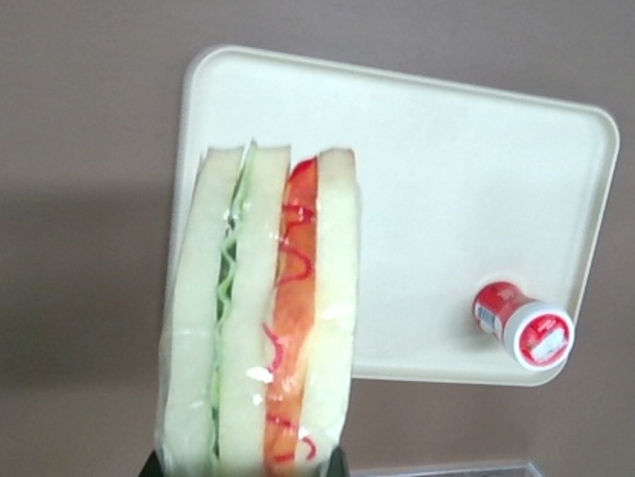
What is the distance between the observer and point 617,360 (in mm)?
594

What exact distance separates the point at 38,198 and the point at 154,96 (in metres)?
0.122

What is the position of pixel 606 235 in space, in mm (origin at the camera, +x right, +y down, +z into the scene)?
(277, -3, 559)

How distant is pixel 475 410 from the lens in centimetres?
58.0

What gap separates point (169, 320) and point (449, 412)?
18.63 inches

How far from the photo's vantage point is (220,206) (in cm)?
17.4

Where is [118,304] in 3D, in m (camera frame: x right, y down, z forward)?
(-0.167, 0.055, 0.497)

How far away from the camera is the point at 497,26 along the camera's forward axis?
495mm

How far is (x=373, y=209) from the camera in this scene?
0.513 meters

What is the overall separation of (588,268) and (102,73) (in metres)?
0.466

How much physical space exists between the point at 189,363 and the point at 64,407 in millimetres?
418

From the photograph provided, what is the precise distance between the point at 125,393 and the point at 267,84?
29.2 cm

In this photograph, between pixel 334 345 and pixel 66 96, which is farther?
pixel 66 96

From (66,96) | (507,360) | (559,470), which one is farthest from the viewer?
(559,470)

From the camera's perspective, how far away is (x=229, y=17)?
18.10 inches

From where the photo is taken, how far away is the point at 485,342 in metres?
0.563

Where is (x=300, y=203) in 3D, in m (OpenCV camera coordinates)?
(-0.005, -0.010, 0.172)

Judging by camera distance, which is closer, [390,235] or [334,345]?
[334,345]

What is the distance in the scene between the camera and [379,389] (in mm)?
557

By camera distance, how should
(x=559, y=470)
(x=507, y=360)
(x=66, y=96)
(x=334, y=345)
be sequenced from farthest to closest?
1. (x=559, y=470)
2. (x=507, y=360)
3. (x=66, y=96)
4. (x=334, y=345)

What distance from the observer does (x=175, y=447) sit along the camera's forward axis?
14.5 centimetres

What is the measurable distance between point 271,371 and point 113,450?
443 mm
